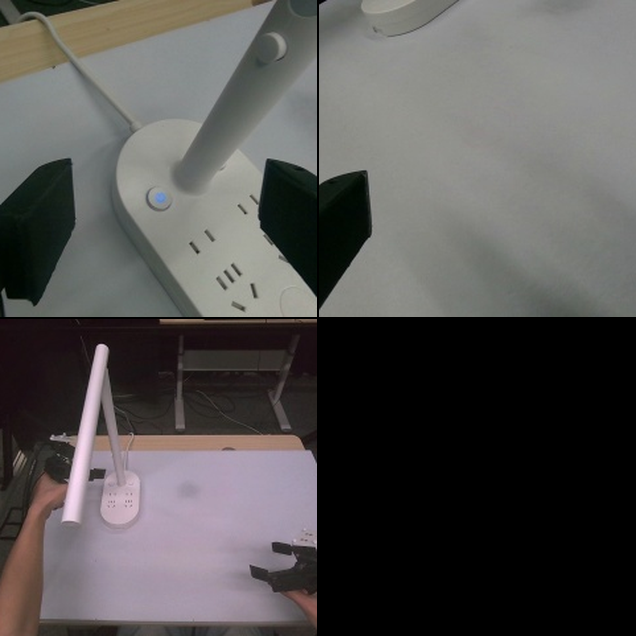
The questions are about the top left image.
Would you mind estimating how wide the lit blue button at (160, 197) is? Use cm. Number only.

1.5

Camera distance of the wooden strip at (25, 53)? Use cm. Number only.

28.7

